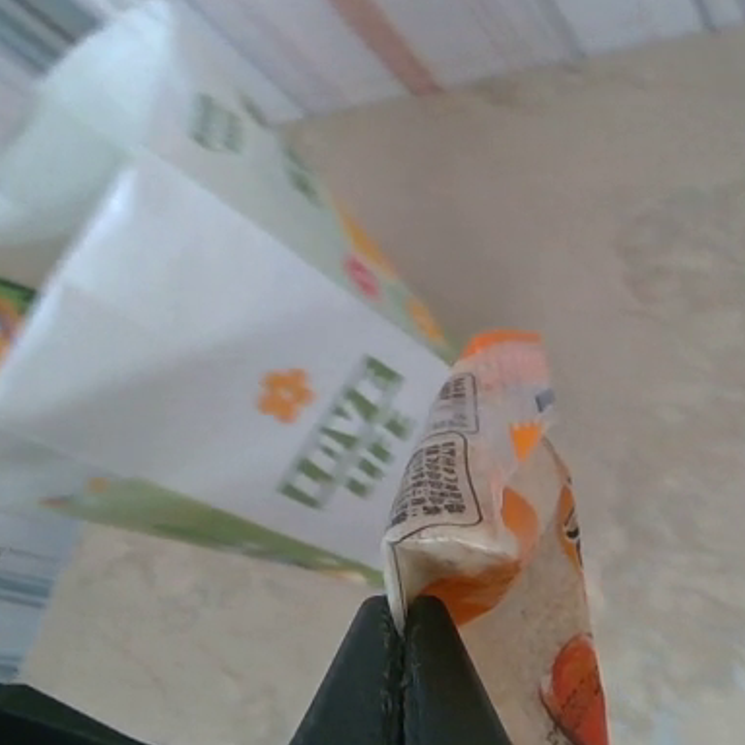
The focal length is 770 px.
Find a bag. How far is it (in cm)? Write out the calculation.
Location: (218, 373)
Opposite edges: (106, 523), (253, 110)
Apparent size = sqrt((253 - 106)^2 + (523 - 110)^2) = 438 px
True size ≈ 18.5 cm
Depth = focal length * true size / apparent size = 770 * 18.5 / 438 = 32.5 cm
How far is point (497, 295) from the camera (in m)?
0.491
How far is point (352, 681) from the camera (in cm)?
7.1
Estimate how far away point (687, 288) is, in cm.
41.0
